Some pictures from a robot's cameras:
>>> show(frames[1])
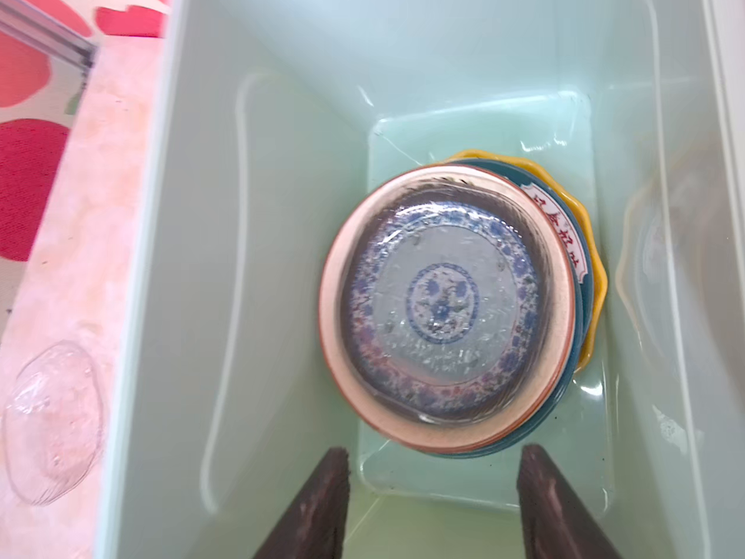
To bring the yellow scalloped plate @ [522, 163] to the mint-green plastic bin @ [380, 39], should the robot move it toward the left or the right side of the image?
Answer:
left
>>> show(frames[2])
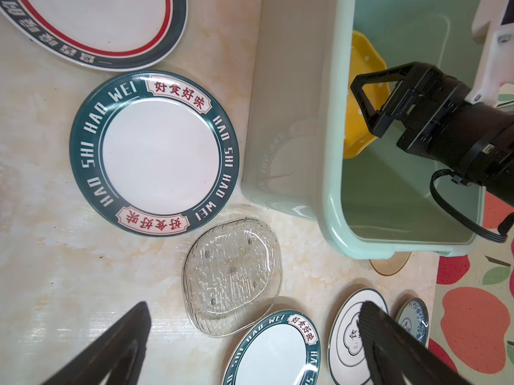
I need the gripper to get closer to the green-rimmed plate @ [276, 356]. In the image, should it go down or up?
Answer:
down
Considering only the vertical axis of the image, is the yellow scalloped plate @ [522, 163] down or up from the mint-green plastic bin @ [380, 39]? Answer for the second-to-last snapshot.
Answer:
down
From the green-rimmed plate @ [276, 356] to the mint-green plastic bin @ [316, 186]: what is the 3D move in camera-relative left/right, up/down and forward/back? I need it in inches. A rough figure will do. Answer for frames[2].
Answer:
0 to the right, 10 up and 8 back
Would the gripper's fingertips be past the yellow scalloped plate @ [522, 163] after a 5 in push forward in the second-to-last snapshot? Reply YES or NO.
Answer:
NO.
